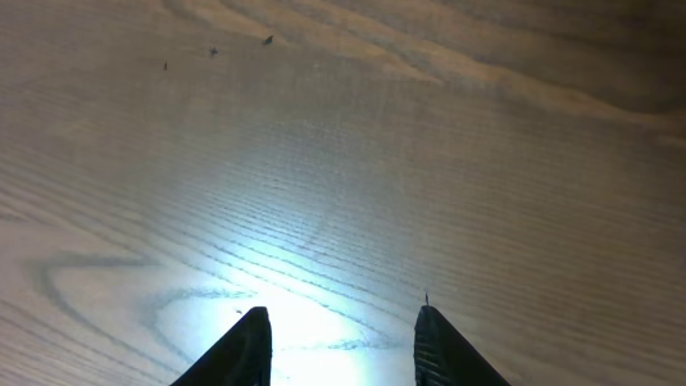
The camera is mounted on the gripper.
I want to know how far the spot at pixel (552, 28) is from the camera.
263 mm

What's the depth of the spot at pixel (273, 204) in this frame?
299 mm

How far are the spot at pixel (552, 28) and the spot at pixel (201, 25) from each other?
237 mm

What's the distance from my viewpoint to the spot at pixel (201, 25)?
293 mm

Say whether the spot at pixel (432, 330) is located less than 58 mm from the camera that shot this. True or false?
false

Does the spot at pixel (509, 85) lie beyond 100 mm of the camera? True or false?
true

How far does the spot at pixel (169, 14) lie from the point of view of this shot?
296 mm

